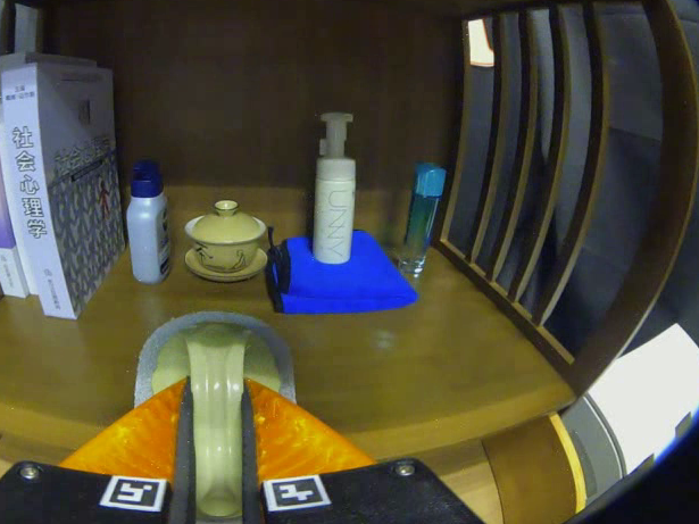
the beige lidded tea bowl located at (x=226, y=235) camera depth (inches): 13.5
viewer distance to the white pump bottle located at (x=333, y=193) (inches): 15.2
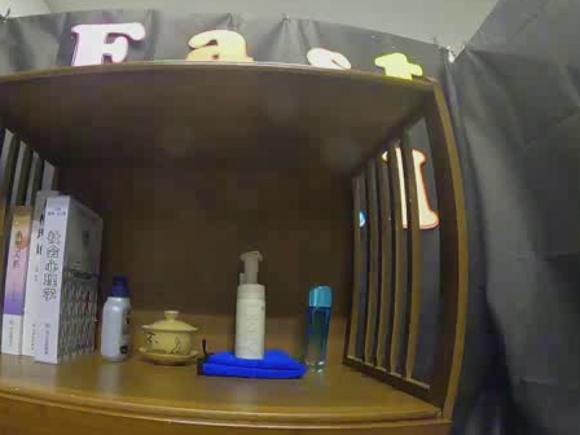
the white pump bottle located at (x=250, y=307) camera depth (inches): 24.5
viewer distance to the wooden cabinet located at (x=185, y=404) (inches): 13.0
